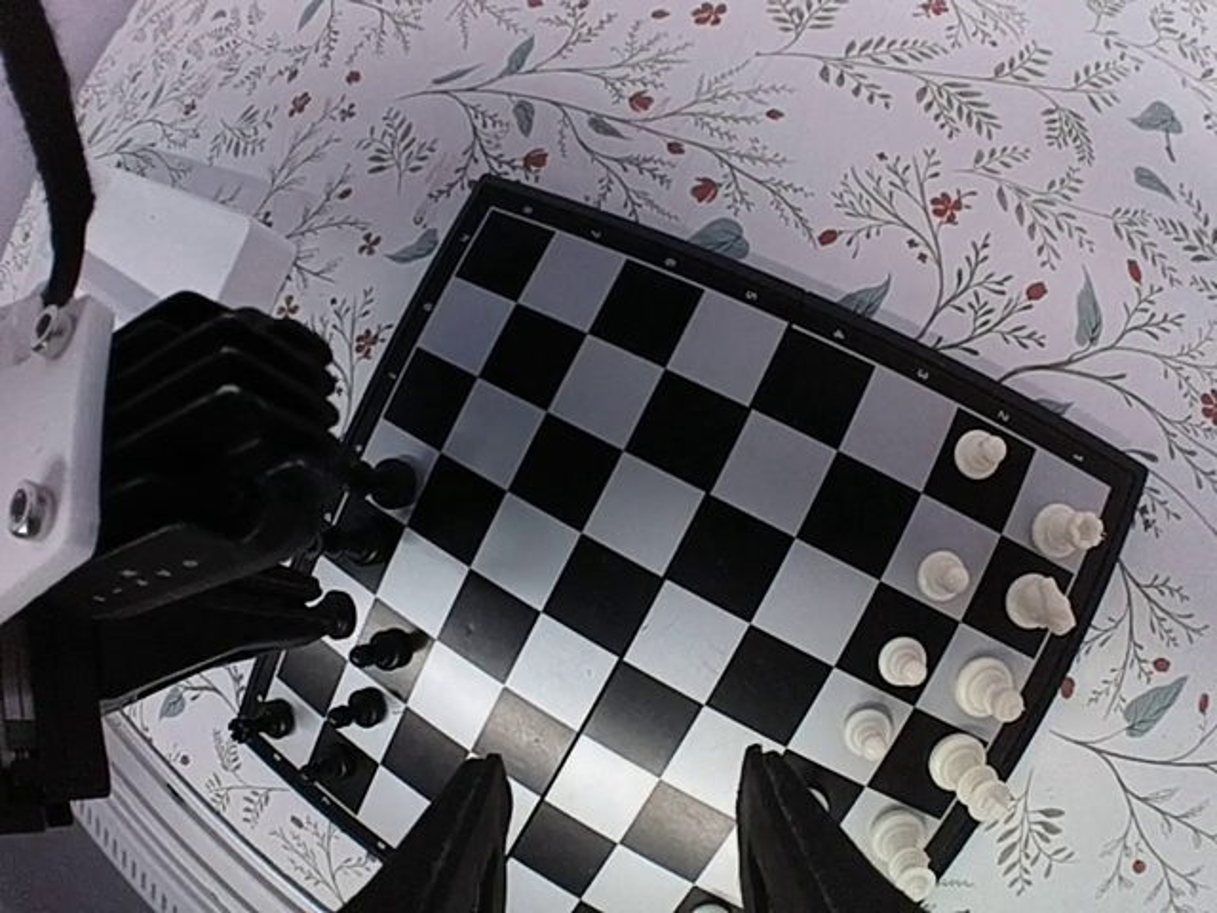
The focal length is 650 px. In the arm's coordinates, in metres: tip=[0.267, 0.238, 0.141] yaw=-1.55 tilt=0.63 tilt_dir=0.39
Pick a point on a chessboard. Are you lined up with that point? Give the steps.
Chessboard: at (695, 484)
Spot straight below the gripper: (709, 659)
Gap right in the picture ≈ -0.003 m
Gap up in the picture ≈ 0.058 m
Picture right, in the arm's axes = (cos(yaw), sin(yaw)) = (cos(-1.55), sin(-1.55)) = (0.021, -1.000)
Picture up, in the arm's axes = (-sin(yaw), cos(yaw)) = (1.000, 0.021)
Move = gap right × picture right + gap up × picture up = -0.003 × (0.021, -1.000) + 0.058 × (1.000, 0.021) = (0.058, 0.004) m
Goal = tip + move = (0.267, 0.238) + (0.058, 0.004) = (0.325, 0.242) m
Distance to move = √(0.058² + 0.004²) = 0.058 m
Lined up (within 0.02 m)? 0.058 ≥ 0.02, so no
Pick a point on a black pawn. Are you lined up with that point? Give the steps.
Black pawn: at (390, 647)
Spot straight below the gripper: (709, 659)
Gap right in the picture ≈ -0.118 m
Gap up in the picture ≈ 0.000 m
Picture right, in the arm's axes = (cos(yaw), sin(yaw)) = (cos(-1.55), sin(-1.55)) = (0.021, -1.000)
Picture up, in the arm's axes = (-sin(yaw), cos(yaw)) = (1.000, 0.021)
Move = gap right × picture right + gap up × picture up = -0.118 × (0.021, -1.000) + 0.000 × (1.000, 0.021) = (-0.002, 0.118) m
Goal = tip + move = (0.267, 0.238) + (-0.002, 0.118) = (0.265, 0.356) m
Distance to move = √((-0.002)² + 0.118²) = 0.118 m
Lined up (within 0.02 m)? 0.118 ≥ 0.02, so no
